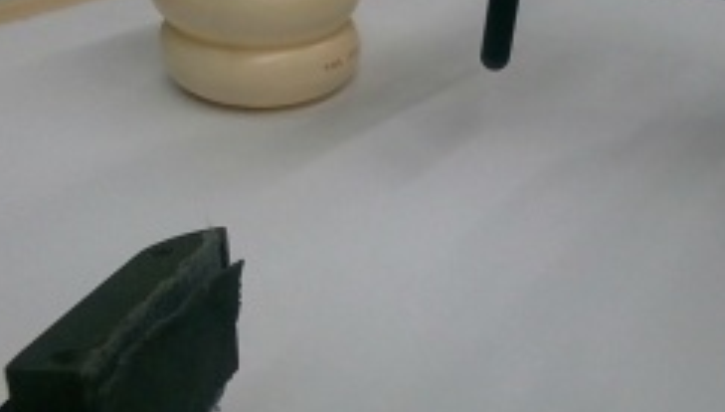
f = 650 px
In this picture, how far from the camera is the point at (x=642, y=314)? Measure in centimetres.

22.7

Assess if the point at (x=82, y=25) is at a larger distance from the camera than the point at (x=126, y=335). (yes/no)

Yes.

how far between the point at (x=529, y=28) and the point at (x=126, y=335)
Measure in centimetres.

41.9

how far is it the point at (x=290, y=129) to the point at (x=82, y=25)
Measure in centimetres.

17.2

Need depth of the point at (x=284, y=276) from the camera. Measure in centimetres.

24.2

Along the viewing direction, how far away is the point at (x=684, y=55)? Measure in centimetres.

41.5

